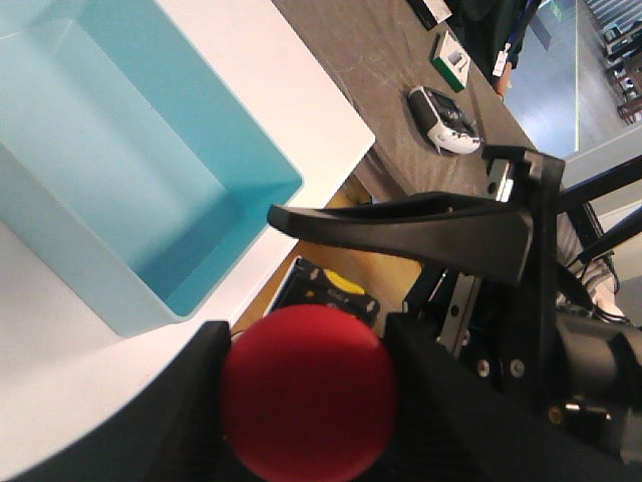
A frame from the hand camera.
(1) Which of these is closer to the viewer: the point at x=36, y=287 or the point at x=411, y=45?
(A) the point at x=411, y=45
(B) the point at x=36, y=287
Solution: B
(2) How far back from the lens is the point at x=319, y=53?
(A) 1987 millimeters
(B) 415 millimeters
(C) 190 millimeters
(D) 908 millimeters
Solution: D
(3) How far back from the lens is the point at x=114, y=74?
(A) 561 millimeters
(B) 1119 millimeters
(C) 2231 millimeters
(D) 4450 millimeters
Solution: A
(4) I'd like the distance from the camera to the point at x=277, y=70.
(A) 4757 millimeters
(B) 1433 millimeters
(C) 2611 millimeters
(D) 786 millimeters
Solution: D
